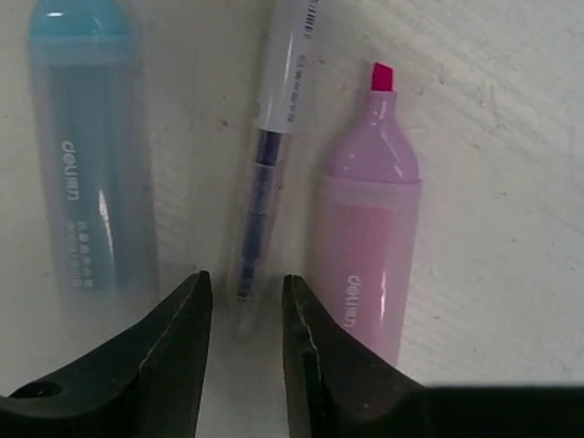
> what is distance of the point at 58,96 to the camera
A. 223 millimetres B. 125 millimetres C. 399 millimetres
B.
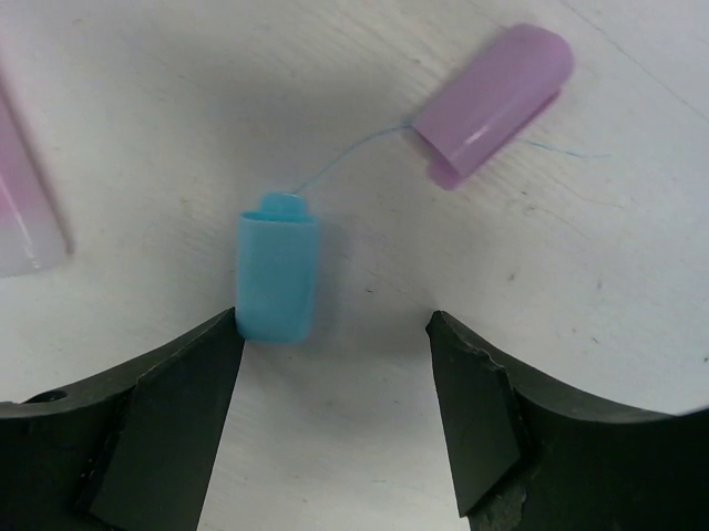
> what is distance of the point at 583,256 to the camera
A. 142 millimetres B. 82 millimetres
A.
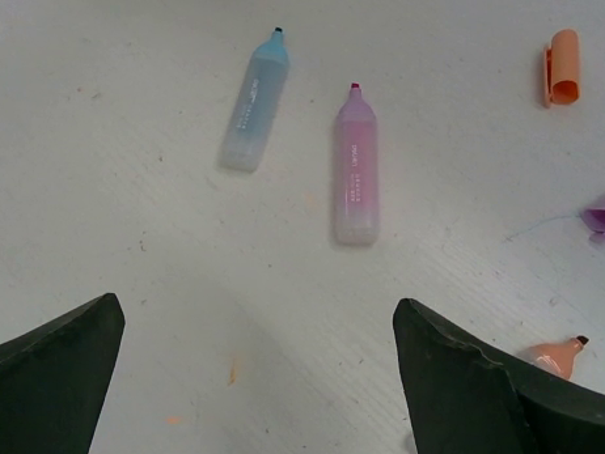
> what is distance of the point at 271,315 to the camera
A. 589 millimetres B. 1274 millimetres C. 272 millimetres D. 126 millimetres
C.
